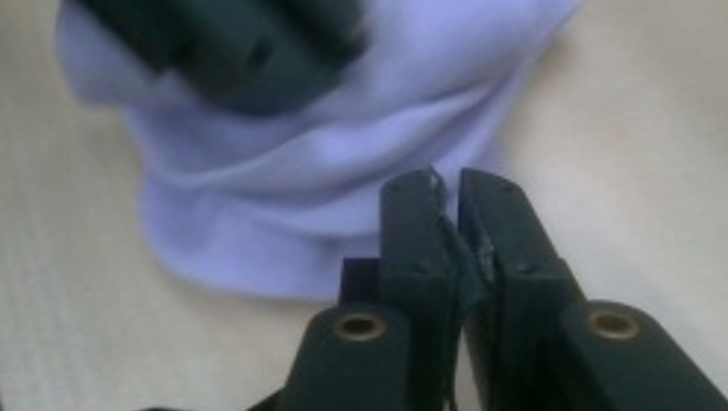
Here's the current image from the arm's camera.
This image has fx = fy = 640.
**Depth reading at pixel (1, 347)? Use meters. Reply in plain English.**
0.132 meters, roughly.

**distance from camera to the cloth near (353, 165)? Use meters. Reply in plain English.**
Around 0.102 meters.

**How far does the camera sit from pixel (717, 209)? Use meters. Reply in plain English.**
Roughly 0.118 meters from the viewpoint.

